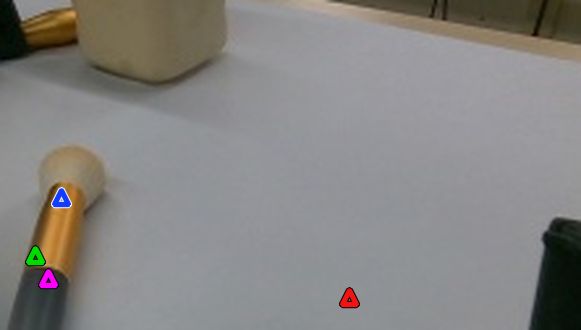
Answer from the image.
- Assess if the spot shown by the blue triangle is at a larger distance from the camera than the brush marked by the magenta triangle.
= yes
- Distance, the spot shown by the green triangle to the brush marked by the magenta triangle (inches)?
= 0.5
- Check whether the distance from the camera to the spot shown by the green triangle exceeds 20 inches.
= no
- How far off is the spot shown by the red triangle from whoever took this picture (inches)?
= 8.2
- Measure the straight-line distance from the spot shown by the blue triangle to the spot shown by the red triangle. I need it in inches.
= 4.6
